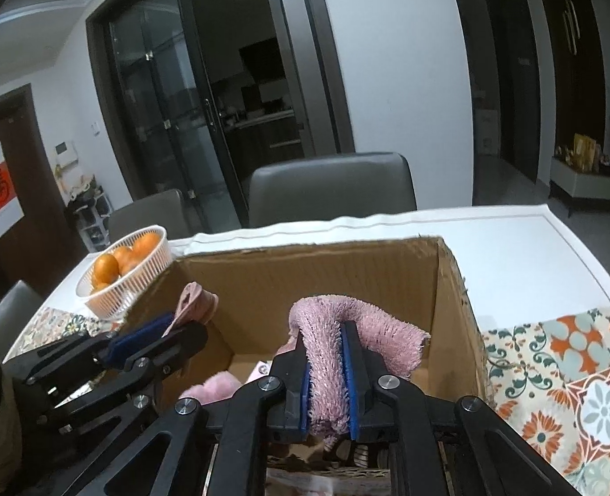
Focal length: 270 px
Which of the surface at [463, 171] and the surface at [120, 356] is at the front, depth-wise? surface at [120, 356]
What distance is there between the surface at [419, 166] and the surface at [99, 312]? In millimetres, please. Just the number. 1319
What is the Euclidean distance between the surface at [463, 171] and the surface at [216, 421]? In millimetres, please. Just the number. 1395
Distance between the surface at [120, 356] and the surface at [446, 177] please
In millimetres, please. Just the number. 1379
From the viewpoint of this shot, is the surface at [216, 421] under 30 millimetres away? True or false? False.
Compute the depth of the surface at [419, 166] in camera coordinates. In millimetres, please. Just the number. 1184
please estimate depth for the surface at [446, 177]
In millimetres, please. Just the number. 1178
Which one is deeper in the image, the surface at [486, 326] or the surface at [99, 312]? surface at [99, 312]
